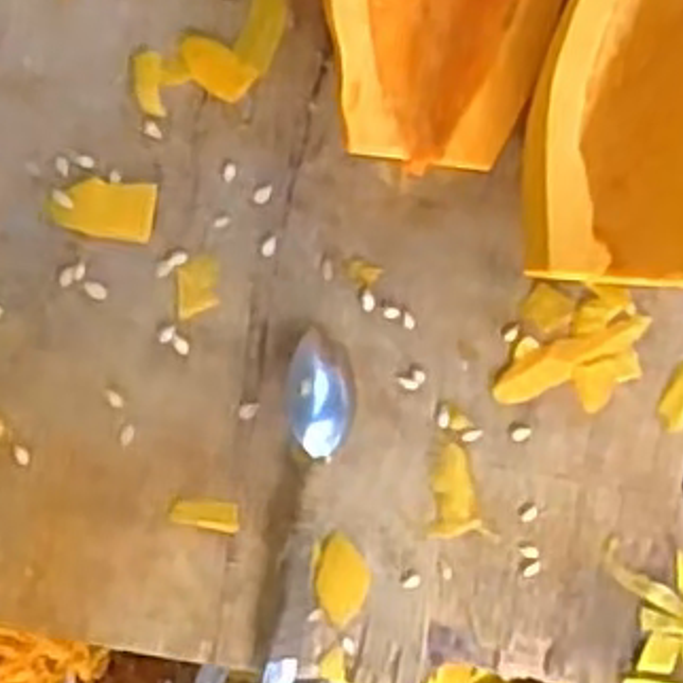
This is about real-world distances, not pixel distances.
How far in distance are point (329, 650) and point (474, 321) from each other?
0.689 feet

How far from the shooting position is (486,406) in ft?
2.372

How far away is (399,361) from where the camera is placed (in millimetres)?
710

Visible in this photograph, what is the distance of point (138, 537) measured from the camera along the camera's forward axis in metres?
0.701

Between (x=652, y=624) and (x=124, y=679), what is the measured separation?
14.76 inches

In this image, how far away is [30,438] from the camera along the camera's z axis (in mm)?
685

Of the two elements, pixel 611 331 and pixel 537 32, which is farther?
pixel 611 331

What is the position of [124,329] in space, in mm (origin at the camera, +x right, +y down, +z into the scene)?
(-122, -7, 690)

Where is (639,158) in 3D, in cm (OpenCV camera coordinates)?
(17.0, -10.5, 69.9)

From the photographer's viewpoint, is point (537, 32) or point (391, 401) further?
point (391, 401)

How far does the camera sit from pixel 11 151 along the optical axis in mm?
683

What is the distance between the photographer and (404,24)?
0.672 m

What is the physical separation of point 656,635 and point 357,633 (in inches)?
7.27

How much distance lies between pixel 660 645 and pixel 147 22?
0.477 meters

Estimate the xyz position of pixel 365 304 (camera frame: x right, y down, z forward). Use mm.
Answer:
(14, -21, 706)

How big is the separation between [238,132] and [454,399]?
19.8 cm

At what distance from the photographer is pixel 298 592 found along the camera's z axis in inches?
27.71

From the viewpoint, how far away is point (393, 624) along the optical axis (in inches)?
28.48

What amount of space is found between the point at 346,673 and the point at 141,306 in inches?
9.71

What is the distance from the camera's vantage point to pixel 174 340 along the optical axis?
0.691 m
